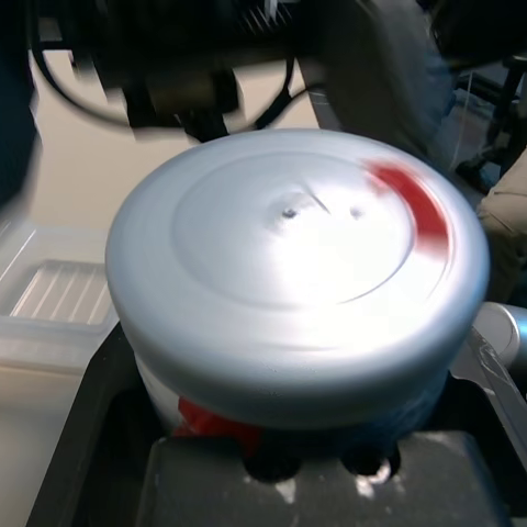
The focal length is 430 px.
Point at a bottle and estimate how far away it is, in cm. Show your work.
Pixel: (298, 280)
Endpoints: (108, 279), (486, 279)
Size in pixels = 486 - 108 = 378 px
Actual size ≈ 6.0 cm
Distance from the camera = focal length · actual size / size in pixels = 430 · 6.0 / 378 = 6.8 cm
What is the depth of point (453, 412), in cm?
8.1
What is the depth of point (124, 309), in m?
0.066
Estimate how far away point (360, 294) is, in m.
0.065
